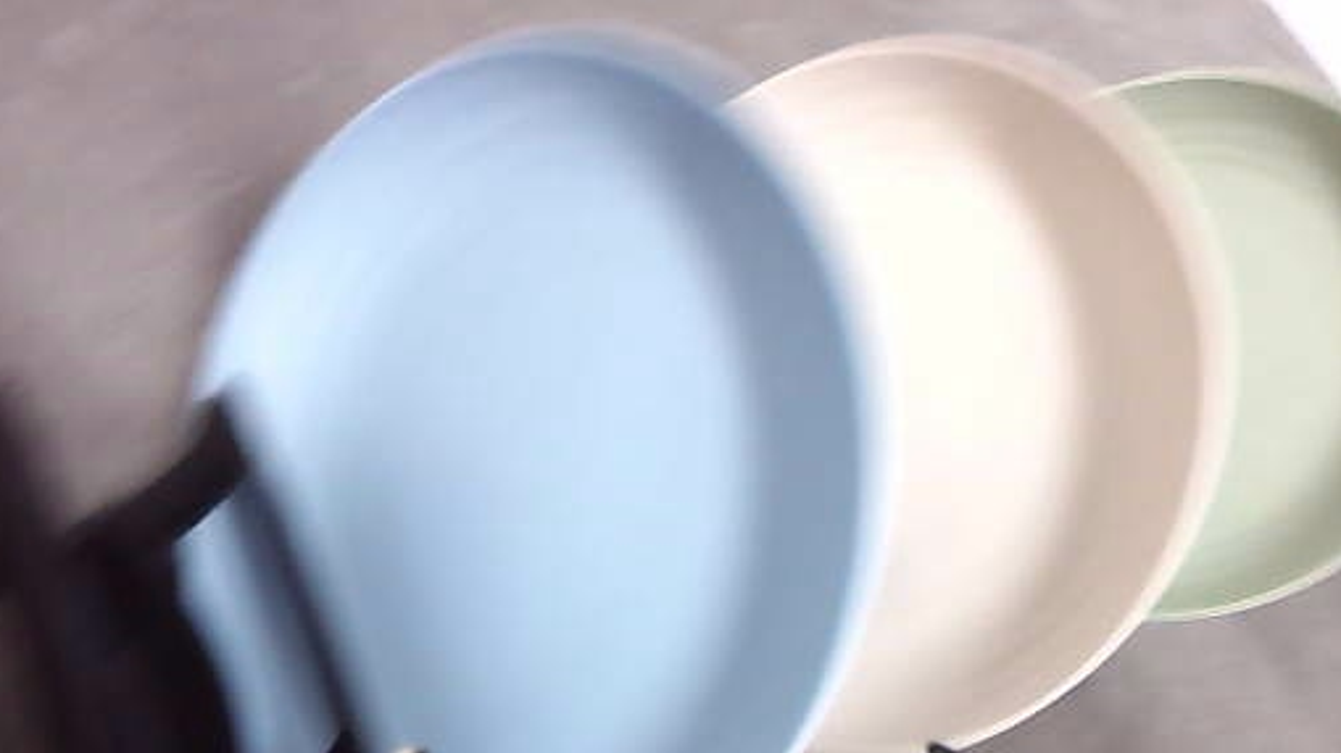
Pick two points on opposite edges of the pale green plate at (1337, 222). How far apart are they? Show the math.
True span ≈ 17.8 cm
Opposite edges: (1287, 83), (1326, 574)
Apparent span = √((1326 − 1287)² + (574 − 83)²) = 493 px
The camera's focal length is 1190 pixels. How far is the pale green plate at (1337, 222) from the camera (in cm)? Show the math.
Distance from the camera = focal length × true span ÷ apparent span = 1190 × 17.8 ÷ 493 = 43.0 cm
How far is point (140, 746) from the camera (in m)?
0.295
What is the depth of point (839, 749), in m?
0.332
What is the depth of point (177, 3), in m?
0.460
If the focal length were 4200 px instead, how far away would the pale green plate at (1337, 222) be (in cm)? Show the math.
Distance from the camera = focal length × true span ÷ apparent span = 4200 × 17.8 ÷ 493 = 151.6 cm
